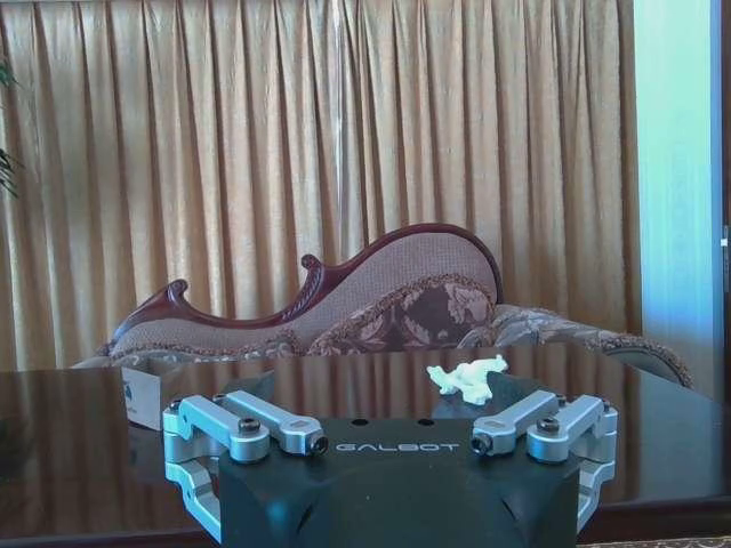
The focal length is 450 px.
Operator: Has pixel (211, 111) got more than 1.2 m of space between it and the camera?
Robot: Yes
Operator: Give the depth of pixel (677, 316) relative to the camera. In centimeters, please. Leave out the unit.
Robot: 182.9
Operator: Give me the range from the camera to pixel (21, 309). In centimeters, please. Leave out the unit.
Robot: 230.9
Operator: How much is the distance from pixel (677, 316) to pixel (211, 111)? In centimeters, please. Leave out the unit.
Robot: 238.4
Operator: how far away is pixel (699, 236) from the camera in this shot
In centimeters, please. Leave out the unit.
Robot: 169.2
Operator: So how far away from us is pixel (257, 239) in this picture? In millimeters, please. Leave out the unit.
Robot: 2367
